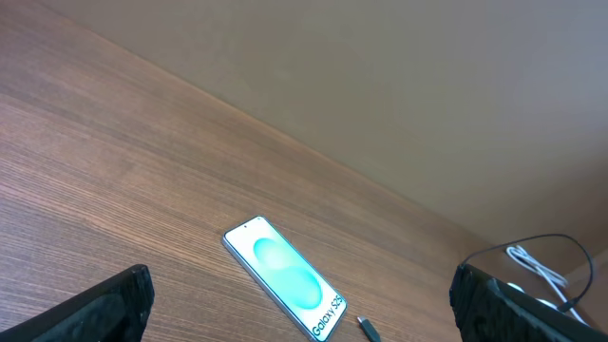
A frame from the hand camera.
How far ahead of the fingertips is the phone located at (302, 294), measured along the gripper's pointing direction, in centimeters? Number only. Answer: 15.5
